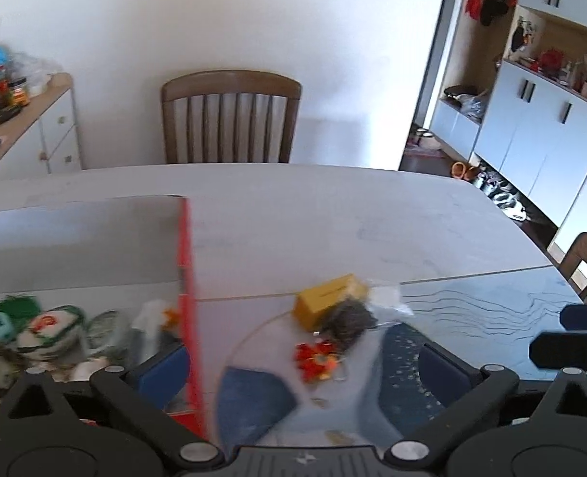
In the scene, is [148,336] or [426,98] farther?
[426,98]

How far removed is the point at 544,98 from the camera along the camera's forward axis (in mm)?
1798

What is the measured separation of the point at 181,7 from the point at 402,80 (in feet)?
2.839

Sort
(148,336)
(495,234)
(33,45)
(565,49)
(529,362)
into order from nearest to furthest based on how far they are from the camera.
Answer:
(148,336), (529,362), (495,234), (33,45), (565,49)

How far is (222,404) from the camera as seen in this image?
283mm

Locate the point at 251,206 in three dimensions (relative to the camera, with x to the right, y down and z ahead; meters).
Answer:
(-0.062, -0.047, 0.522)

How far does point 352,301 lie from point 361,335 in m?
0.035

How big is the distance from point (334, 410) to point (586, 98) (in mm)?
2359

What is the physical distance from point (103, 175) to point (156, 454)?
590 millimetres

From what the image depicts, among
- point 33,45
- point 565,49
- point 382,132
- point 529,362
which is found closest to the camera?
point 529,362

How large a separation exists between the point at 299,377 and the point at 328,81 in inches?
45.84

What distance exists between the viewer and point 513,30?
193.7cm

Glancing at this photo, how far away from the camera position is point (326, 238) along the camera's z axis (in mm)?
486

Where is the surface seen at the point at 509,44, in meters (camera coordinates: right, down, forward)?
(1.569, -1.458, 2.010)

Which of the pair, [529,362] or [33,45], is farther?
[33,45]

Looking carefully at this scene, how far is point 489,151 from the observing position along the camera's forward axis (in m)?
2.409

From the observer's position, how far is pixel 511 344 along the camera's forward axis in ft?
1.204

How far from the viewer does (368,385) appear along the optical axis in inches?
12.35

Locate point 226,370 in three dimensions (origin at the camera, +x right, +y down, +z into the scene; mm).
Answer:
(-63, 121, 311)

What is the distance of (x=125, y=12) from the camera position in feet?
2.923

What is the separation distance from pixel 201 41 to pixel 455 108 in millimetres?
2405

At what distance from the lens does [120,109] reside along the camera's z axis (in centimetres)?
109.6
